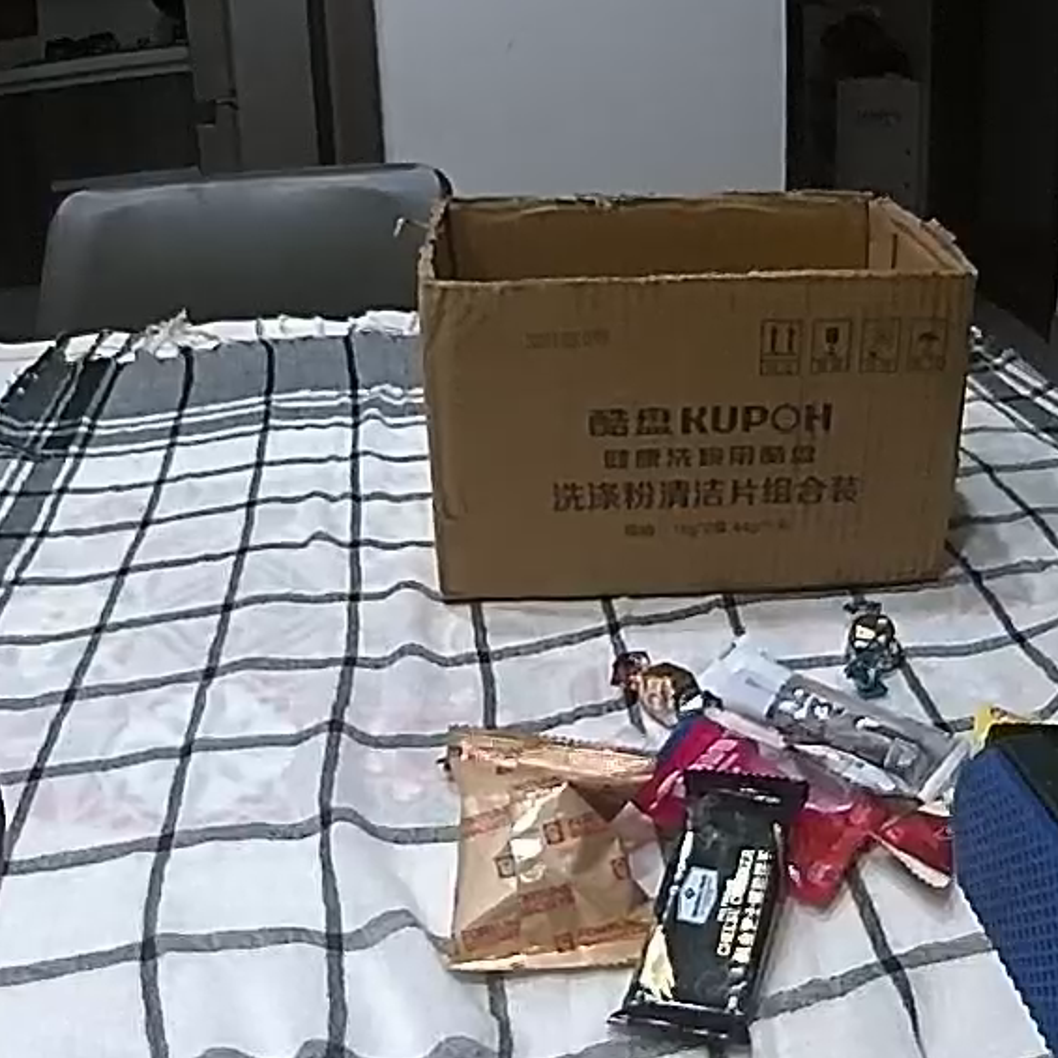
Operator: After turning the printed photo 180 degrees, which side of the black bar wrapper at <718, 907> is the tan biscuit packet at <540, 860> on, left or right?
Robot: right
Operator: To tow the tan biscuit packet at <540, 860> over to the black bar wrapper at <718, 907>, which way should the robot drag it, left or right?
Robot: right
